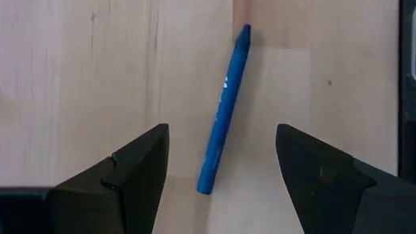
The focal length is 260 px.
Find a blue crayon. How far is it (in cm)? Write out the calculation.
Position in the image: (225, 109)
Endpoints: (203, 194), (247, 23)
Apparent size = sqrt((247 - 203)**2 + (194 - 23)**2) = 177 px
Physical size ~ 9.1 cm
Depth = focal length * physical size / apparent size = 260 * 9.1 / 177 = 13.4 cm
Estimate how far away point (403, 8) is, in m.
0.144
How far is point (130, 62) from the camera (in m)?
0.136
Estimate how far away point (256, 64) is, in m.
0.140
